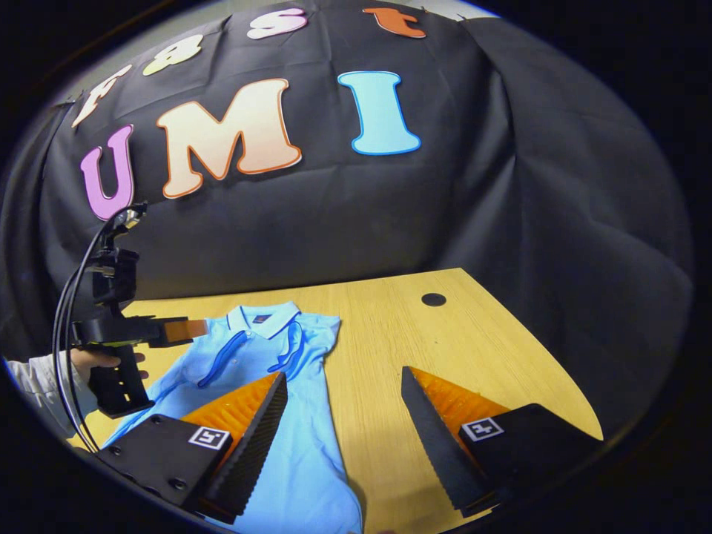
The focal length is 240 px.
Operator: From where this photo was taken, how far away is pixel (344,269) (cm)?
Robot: 61.3
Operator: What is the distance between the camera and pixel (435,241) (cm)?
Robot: 62.4
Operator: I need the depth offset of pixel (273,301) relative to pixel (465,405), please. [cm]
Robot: 45.9
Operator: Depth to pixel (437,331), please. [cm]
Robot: 40.3
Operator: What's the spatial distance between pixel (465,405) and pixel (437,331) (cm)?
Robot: 33.4
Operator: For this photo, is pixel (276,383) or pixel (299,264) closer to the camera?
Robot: pixel (276,383)
